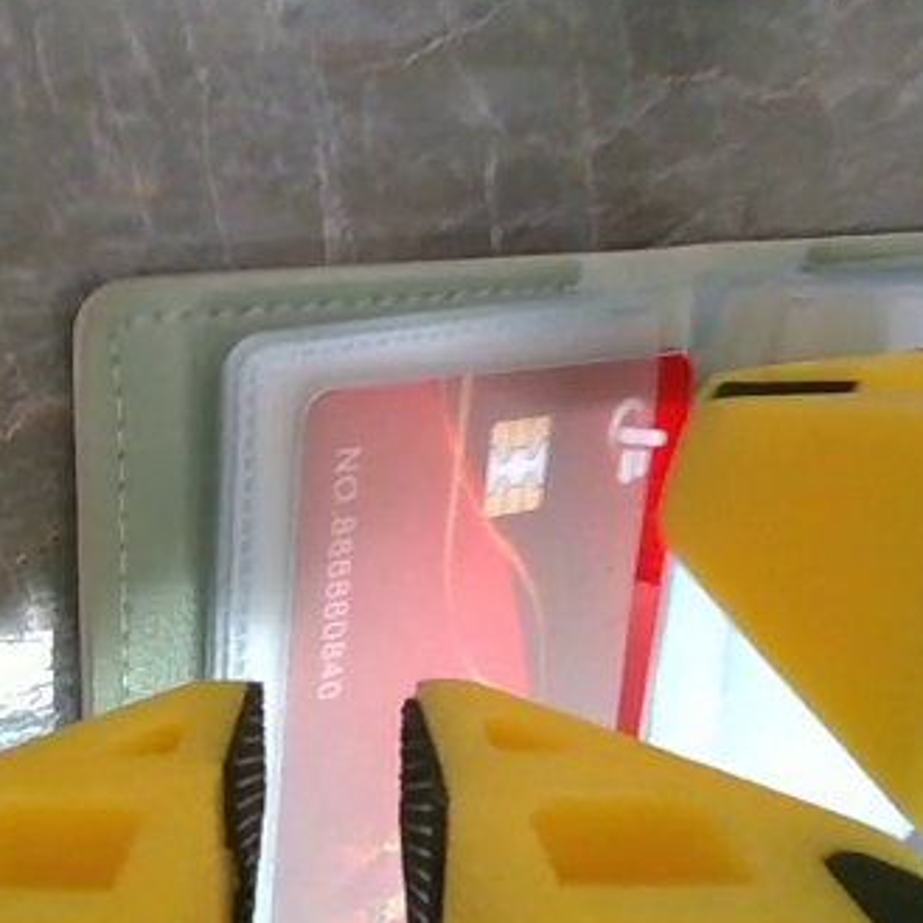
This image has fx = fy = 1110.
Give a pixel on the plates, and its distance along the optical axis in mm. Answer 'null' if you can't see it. null
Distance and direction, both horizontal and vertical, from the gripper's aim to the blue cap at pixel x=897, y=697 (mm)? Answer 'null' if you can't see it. null
